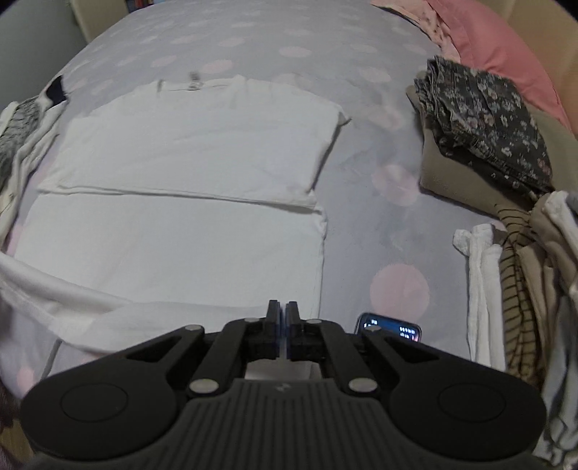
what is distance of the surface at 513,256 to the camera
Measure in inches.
Roughly 8.5in.

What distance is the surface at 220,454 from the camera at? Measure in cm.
I'd estimate 3.5cm.

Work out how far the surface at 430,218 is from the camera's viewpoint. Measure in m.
It's about 0.290m away.

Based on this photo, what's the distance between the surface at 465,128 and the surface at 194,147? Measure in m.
0.348m or so.

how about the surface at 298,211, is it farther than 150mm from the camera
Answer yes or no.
Yes.

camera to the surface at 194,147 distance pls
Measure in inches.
The camera is 12.8in from the surface at 194,147.

